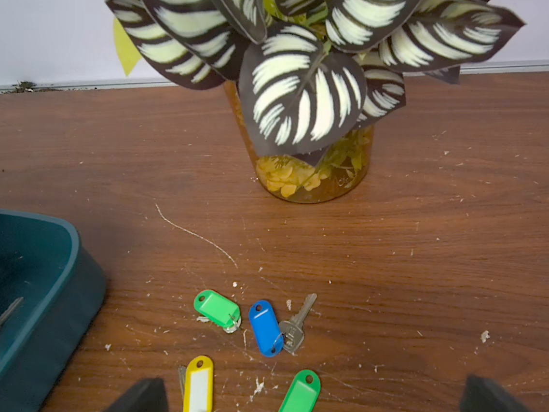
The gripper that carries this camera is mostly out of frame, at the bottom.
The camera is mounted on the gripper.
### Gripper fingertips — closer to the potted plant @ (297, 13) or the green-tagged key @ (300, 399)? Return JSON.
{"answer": "potted plant"}

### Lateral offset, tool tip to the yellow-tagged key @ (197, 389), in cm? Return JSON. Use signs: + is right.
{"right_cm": -8.7}

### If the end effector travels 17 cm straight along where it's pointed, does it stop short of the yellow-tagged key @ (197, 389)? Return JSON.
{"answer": false}

